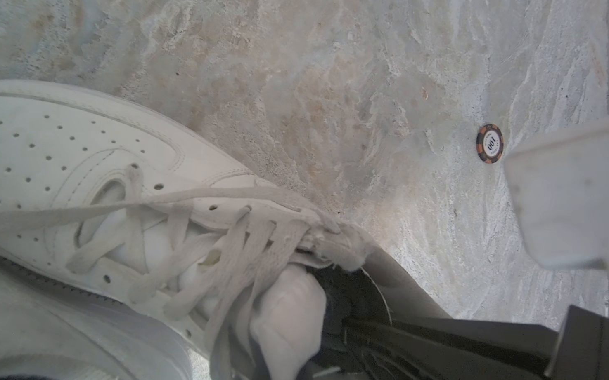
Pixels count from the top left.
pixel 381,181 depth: 25.5cm
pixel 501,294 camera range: 33.5cm
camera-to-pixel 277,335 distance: 8.3cm
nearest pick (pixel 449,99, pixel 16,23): pixel 16,23
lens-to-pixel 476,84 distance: 30.6cm
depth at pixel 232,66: 19.3cm
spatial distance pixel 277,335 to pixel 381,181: 19.4cm
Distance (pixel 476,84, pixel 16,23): 37.5cm
